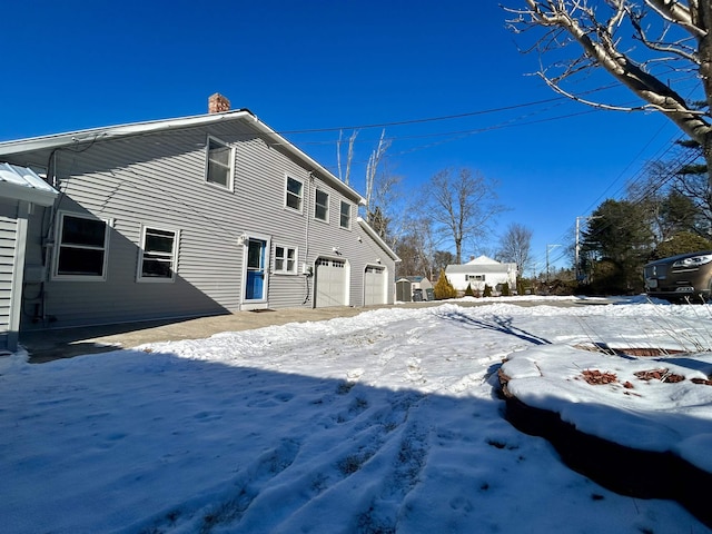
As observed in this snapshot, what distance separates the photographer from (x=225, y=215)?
9.53m

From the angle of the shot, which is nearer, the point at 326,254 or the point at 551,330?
the point at 551,330

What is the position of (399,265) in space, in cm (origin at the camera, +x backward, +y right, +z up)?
(-4362, 572, 22)

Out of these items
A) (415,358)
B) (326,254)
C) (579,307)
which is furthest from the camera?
(326,254)

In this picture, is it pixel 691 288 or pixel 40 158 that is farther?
pixel 691 288

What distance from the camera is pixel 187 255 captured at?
8453 mm

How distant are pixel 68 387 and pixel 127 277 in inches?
183

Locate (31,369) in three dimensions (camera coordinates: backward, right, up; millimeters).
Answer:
(-3717, -3596, -1141)

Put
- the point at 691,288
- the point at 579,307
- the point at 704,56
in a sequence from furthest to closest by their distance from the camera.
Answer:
the point at 579,307 > the point at 691,288 > the point at 704,56

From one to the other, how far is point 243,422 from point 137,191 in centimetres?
696

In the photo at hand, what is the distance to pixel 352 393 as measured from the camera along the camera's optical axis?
3.15m

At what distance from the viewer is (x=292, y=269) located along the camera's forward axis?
39.2ft

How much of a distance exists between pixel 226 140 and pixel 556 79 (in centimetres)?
874

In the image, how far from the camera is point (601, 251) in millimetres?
27047

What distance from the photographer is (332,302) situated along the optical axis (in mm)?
13766

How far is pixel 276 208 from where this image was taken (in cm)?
1142

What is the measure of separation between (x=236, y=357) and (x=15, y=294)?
9.88 ft

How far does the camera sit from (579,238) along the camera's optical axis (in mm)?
29438

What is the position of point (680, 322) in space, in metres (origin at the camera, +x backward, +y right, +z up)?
(-6.27, 6.07, -1.03)

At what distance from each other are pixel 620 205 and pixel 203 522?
107 feet

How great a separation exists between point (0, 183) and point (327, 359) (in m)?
4.62

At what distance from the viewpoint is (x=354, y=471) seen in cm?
188

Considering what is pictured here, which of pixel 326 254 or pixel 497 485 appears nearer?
pixel 497 485
